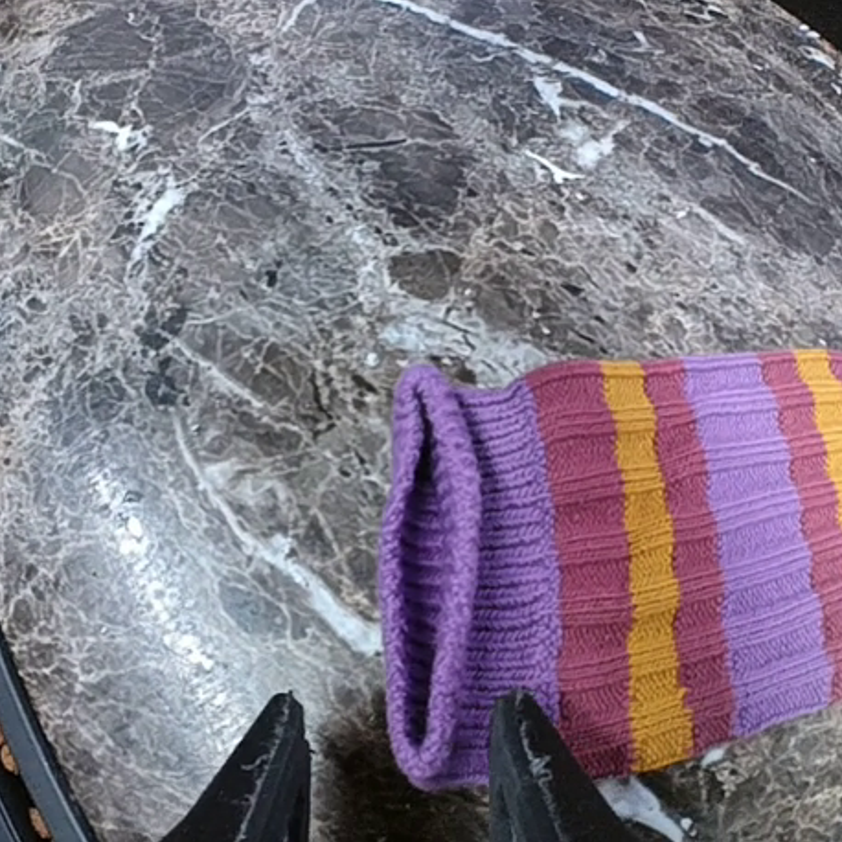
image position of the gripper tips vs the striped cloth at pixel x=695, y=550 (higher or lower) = Lower.
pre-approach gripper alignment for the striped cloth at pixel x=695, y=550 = Right by 0.057 m and up by 0.015 m.
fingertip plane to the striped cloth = 0.025 m.
